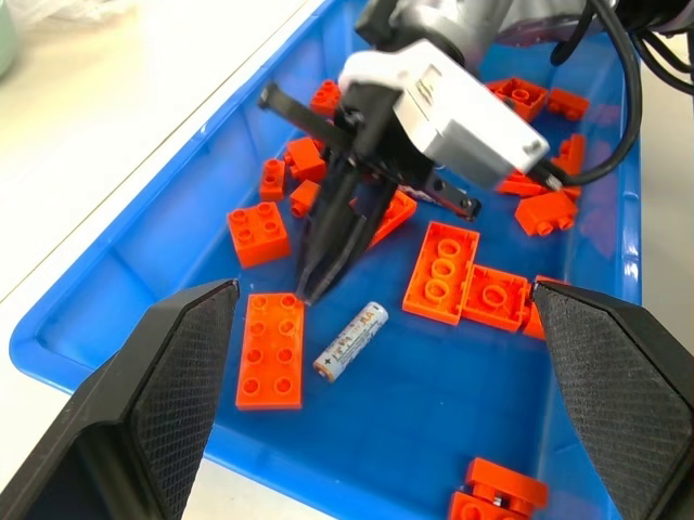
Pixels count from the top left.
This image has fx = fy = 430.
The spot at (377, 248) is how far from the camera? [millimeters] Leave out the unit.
248
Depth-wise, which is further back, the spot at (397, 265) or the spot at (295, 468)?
spot at (397, 265)
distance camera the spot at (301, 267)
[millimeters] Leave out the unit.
207
